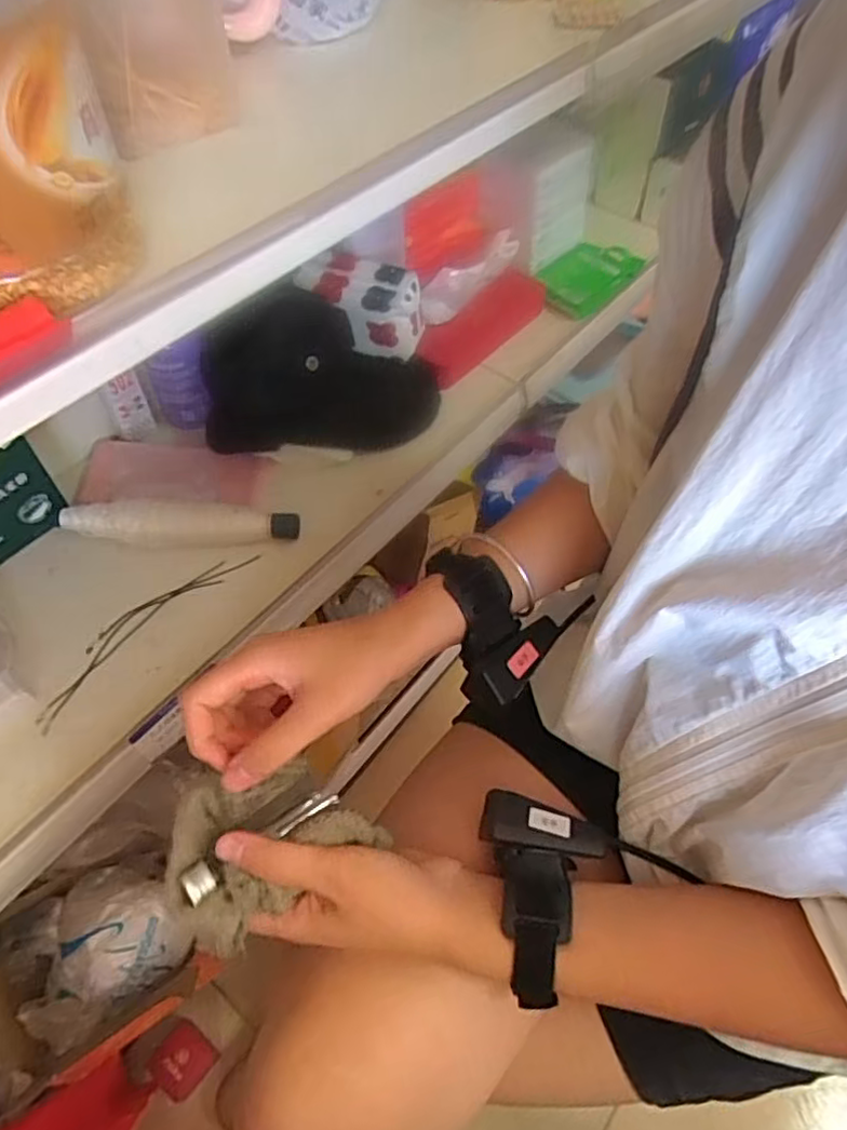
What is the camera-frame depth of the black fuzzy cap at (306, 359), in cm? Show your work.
Edges: (201, 374), (437, 376)
Real size across the line of sight ≈ 25.0 cm
Size in pixels = √((437 - 201)² + (376 - 374)²) = 236 px
Focal length ≈ 670 px
Distance from the camera = focal length × real size / size in pixels = 670 × 25.0 / 236 = 71.0 cm
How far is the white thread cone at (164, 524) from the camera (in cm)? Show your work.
Edges: (58, 521), (301, 525)
Real size across the line of sight ≈ 23.2 cm
Size in pixels = √((301 - 58)² + (525 - 521)²) = 243 px
Distance from the camera = focal length × real size / size in pixels = 670 × 23.2 / 243 = 64.0 cm
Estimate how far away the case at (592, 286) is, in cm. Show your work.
Edges: (550, 307), (624, 247)
Real size across the line of sight ≈ 12.4 cm
Size in pixels = √((624 - 550)² + (307 - 247)²) = 95 px
Distance from the camera = focal length × real size / size in pixels = 670 × 12.4 / 95 = 87.5 cm
